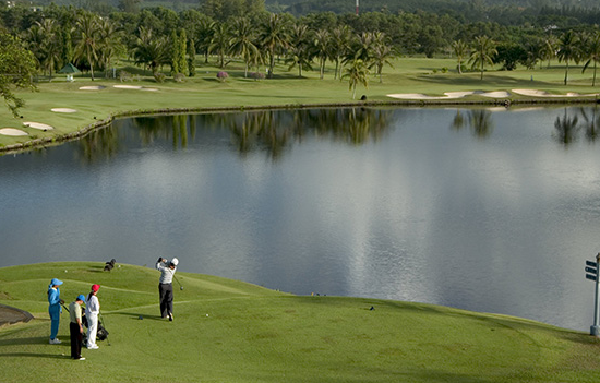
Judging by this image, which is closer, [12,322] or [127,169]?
[12,322]

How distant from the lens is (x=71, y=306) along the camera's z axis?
2291 centimetres

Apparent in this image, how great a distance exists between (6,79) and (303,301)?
97.2 ft

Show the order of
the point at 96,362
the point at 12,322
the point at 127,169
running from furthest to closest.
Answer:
1. the point at 127,169
2. the point at 12,322
3. the point at 96,362

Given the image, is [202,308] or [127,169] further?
[127,169]

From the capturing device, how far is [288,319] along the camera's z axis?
2731 centimetres

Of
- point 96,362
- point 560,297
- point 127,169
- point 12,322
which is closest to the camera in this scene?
point 96,362

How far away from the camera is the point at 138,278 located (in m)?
38.2

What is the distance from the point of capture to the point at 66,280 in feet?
118

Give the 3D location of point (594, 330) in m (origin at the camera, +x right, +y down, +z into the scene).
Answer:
(10.21, 4.81, 28.50)

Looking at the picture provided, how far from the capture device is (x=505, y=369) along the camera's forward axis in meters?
23.3

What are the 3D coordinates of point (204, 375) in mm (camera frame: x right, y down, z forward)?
(-2504, 4836, 21531)

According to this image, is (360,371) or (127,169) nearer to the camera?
(360,371)

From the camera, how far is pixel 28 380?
20.2 m

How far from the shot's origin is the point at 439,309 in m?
31.2

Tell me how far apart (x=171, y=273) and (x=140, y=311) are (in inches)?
78.9

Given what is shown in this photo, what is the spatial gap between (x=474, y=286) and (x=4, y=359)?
87.0 ft

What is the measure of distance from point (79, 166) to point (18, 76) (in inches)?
1136

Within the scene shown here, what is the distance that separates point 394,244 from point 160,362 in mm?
28813

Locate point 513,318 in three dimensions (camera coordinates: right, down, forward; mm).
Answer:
(8549, 5073, 32906)

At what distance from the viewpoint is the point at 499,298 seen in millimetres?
40656

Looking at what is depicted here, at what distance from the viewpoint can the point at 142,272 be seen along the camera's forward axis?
39.5 metres

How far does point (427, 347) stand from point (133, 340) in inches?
349
